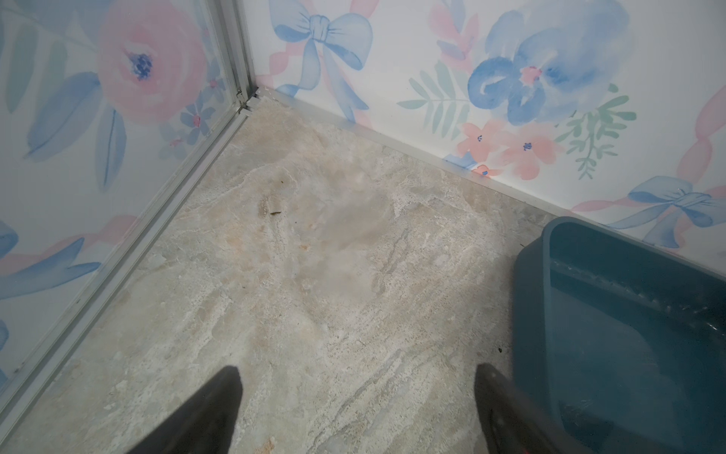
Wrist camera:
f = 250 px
- Tell me the distance from the camera to pixel (333, 97). Measure in cm.
- 40.9 centimetres
- Determine the distance from pixel (273, 257) to pixel (126, 97). Measure in cm.
- 21.9 centimetres
- Need depth of pixel (126, 97) from the camera. Measure in cm.
- 26.7 centimetres
- What's the depth of pixel (71, 319) in this frame? Measure in cm.
- 27.3 centimetres
- Give the 3D distance separating pixel (333, 97) and pixel (71, 319). Measure in cm.
- 41.8 centimetres
- Depth reading at pixel (120, 157)? Measure in cm.
- 28.1 centimetres
- Not the pixel distance, the real one: how far is pixel (497, 44) from pixel (81, 304)? Measure in cm.
- 54.6 centimetres
- Depth reading at pixel (273, 257)? Measure in cm.
- 29.6 centimetres
